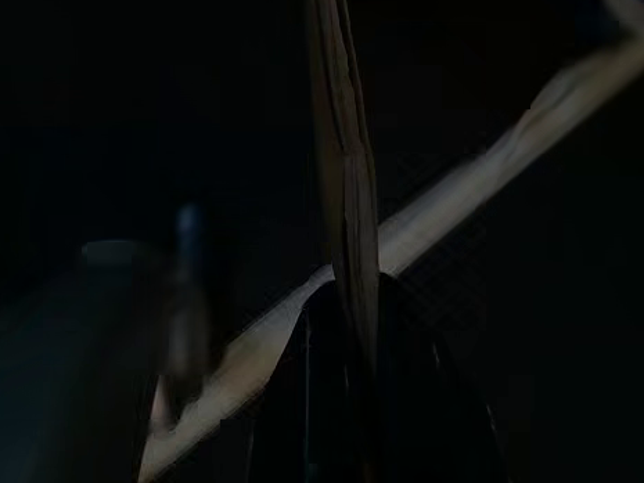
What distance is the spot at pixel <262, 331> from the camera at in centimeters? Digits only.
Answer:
61.2
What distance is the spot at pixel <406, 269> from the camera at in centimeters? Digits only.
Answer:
61.8
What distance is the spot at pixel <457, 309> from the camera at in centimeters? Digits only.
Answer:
63.3
